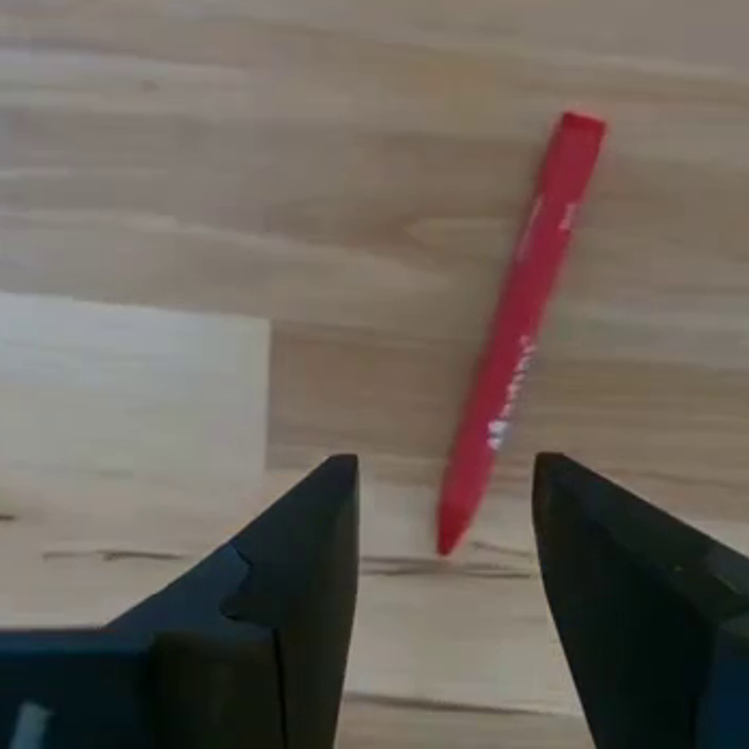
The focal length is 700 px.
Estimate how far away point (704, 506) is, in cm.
13.8
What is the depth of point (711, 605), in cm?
6.2
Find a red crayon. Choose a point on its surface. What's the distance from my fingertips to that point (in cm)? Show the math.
Where the fingertips would meet: pixel (454, 481), depth ≈ 10.9 cm
Red crayon: pixel (513, 336), depth ≈ 12.9 cm
Forward = object depth - fingertip depth = 12.9 - 10.9 = 2.0 cm
Right of the fingertips ≈ 1.3 cm
Down from the fingertips ≈ -2.3 cm
Total distance = √(forward² + right² + down²) = √(2.0² + 1.3² + (-2.3)²) = 3.3 cm
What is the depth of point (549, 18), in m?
0.11
